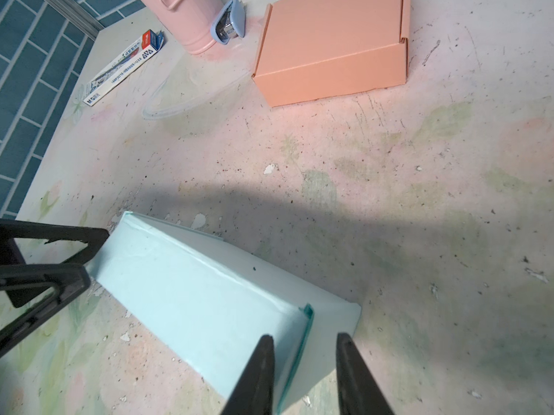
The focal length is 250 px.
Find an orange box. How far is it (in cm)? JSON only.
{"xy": [333, 46], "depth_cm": 22.8}
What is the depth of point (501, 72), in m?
0.20
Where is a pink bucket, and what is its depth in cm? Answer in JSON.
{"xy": [185, 3], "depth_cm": 34.1}
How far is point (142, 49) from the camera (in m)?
0.45
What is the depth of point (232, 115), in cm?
32.1
